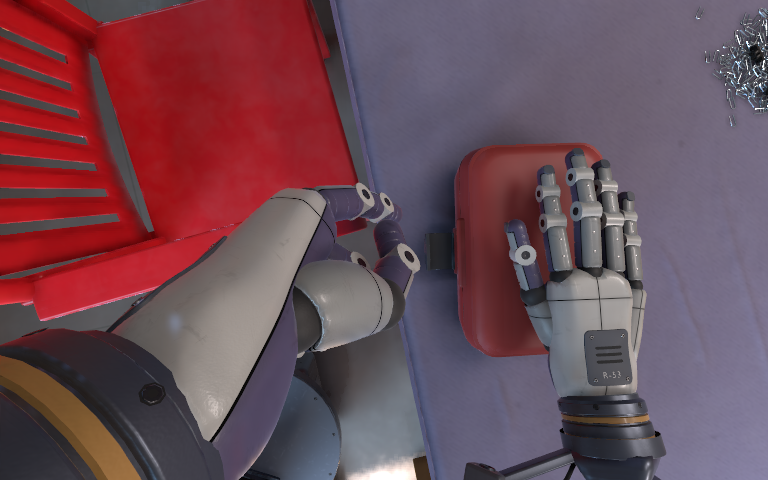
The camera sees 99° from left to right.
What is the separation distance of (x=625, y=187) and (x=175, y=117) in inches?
30.97

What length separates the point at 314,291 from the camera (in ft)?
0.319

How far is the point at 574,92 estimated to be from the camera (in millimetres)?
381

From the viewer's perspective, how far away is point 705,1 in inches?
15.12

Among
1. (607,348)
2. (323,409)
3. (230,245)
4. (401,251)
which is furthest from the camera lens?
(323,409)

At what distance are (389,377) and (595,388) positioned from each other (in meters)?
0.984

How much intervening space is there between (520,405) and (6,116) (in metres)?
0.858

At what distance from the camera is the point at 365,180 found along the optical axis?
3.632 feet

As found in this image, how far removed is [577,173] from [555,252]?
6.5cm

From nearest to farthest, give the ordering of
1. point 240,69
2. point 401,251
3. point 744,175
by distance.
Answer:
point 401,251 → point 744,175 → point 240,69

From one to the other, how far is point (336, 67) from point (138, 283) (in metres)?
0.904

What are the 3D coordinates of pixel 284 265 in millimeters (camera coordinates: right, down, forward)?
(-29, 8, 97)

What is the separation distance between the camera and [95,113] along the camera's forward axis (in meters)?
0.656

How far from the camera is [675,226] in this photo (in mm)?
396

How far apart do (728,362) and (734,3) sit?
43.1 cm

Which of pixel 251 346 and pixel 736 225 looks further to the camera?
pixel 736 225

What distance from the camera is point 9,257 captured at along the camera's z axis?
0.458 metres

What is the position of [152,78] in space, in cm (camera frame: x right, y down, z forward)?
(-46.8, -32.6, 66.4)

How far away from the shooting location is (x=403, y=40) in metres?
0.368

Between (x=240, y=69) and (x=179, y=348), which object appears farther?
(x=240, y=69)

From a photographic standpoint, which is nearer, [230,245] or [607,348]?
[230,245]

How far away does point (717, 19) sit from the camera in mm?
386

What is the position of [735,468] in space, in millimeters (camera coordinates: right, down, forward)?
(445, 289, 416)
